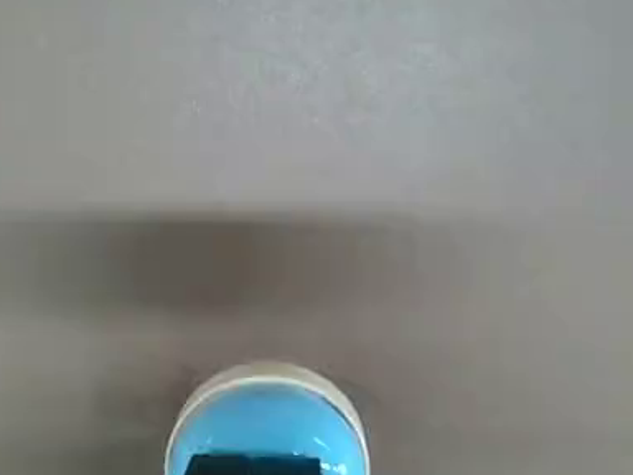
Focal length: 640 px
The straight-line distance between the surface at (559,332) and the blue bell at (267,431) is 9.5 centimeters.
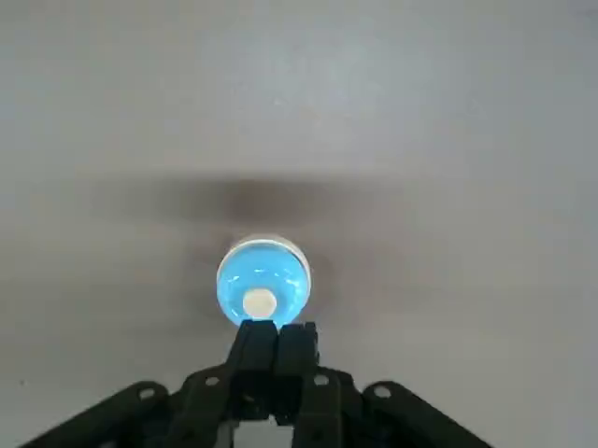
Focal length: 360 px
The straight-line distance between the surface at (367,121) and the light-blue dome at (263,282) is 11.9 centimeters.
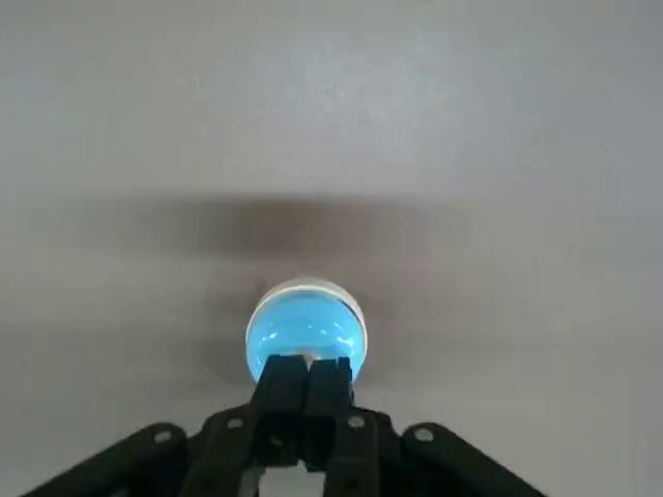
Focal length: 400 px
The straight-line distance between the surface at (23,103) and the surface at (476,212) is 22.4 centimeters.
